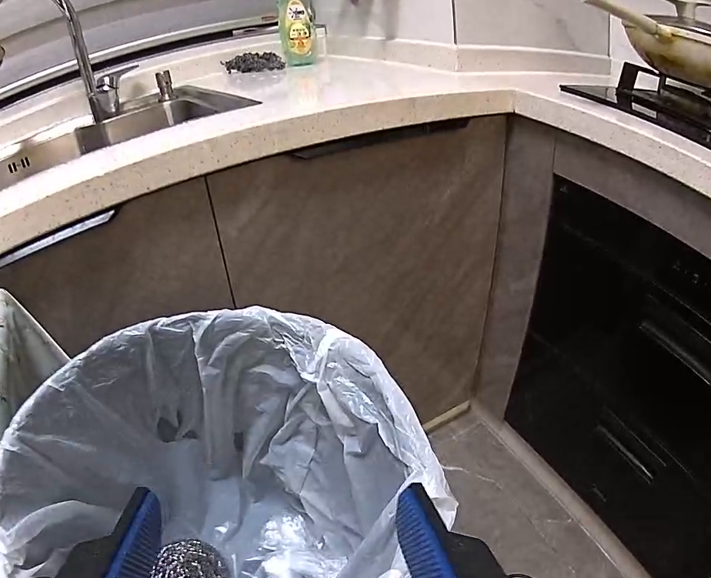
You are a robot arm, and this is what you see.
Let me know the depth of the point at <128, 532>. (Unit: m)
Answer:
0.083m, roughly.
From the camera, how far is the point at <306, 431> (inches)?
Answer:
That's 13.7in.
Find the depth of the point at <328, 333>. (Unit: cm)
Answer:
28.4cm.
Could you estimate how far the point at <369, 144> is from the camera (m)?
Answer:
Somewhere near 0.616m.
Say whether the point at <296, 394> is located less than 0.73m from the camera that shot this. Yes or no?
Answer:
Yes
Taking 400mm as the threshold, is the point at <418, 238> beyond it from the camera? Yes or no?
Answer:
Yes
